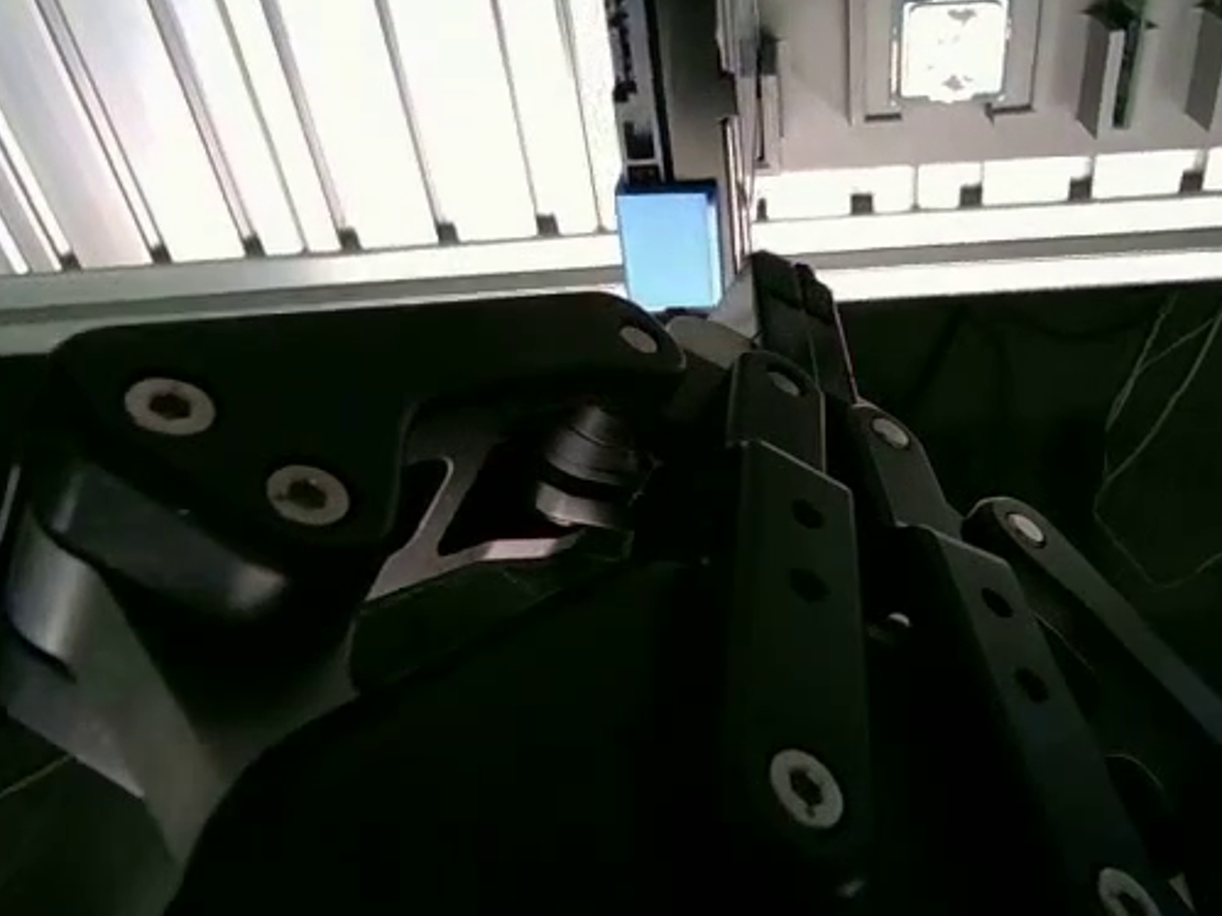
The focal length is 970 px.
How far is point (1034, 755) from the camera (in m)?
0.076
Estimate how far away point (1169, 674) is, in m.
0.102
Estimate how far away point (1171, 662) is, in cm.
10.6
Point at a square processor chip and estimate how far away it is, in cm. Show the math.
Pixel: (948, 47)
Edges: (895, 44), (1005, 44)
Apparent size = 1005 − 895 = 110 px
True size ≈ 3.5 cm
Distance from the camera = focal length × true size / apparent size = 970 × 3.5 / 110 = 30.9 cm
